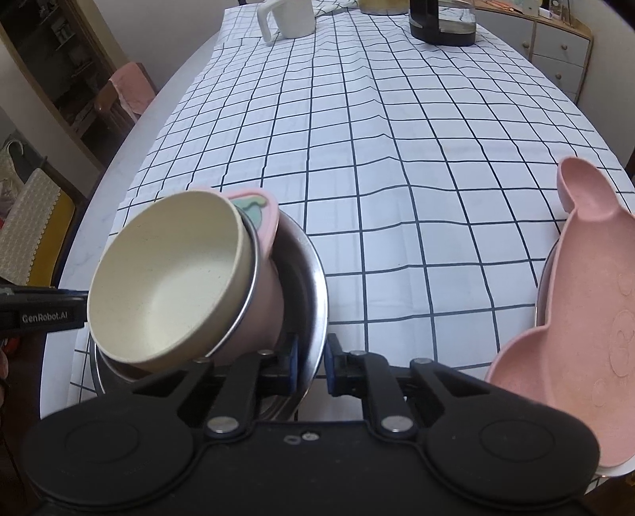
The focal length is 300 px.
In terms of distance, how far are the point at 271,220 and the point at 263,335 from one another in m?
0.059

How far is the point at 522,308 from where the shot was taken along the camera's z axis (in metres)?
0.178

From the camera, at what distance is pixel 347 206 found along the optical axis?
254mm

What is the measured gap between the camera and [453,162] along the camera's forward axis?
255 millimetres

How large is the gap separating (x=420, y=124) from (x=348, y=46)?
298 millimetres

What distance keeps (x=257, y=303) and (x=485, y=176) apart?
243 millimetres

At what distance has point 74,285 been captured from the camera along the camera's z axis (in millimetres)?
296

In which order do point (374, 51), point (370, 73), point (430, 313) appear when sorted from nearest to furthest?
1. point (430, 313)
2. point (370, 73)
3. point (374, 51)

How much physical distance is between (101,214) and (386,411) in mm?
452

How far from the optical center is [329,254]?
0.772ft

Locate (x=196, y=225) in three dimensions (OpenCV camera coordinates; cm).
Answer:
(-6.9, -2.7, 16.7)

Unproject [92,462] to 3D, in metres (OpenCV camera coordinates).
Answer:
(-0.041, 0.036, 0.035)

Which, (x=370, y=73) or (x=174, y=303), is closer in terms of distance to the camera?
(x=174, y=303)

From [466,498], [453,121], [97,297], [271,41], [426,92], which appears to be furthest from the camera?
[271,41]

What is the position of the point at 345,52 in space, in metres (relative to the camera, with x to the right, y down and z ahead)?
(0.059, -0.387, 0.422)

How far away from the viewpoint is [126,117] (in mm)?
871

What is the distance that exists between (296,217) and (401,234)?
3.66 inches

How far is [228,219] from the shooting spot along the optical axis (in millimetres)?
154

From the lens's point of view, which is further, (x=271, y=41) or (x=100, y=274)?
(x=271, y=41)

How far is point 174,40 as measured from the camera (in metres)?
0.849

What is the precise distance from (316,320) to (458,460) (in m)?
0.103

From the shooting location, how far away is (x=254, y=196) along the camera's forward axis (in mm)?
169

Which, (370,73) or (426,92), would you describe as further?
(370,73)
